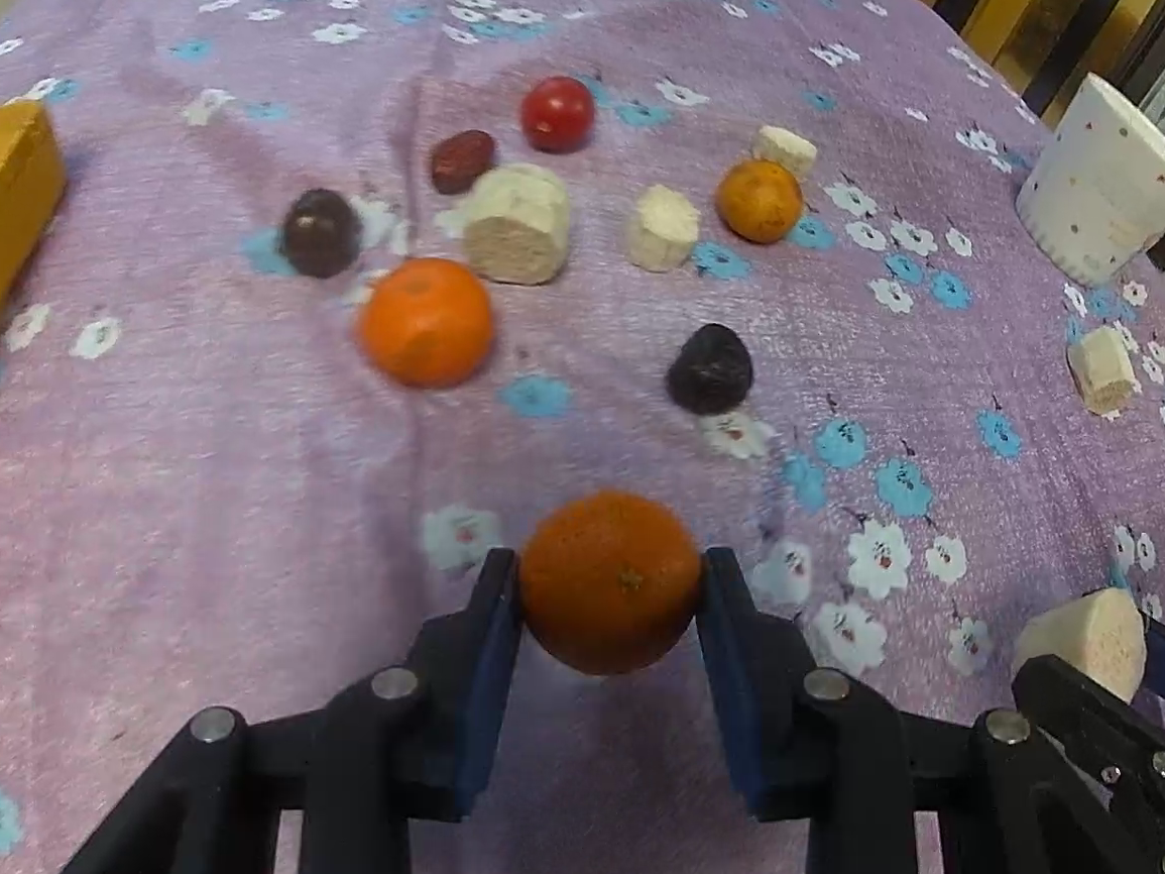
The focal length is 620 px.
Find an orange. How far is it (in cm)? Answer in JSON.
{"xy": [612, 583], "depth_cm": 10.3}
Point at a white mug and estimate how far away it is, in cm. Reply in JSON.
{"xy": [1107, 195], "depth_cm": 23.9}
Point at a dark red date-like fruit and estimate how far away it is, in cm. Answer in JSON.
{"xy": [463, 161], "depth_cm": 19.9}
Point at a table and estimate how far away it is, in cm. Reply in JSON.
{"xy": [214, 477], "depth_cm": 13.8}
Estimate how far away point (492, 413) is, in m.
0.165
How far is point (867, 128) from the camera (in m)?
0.304
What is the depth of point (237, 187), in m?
0.189
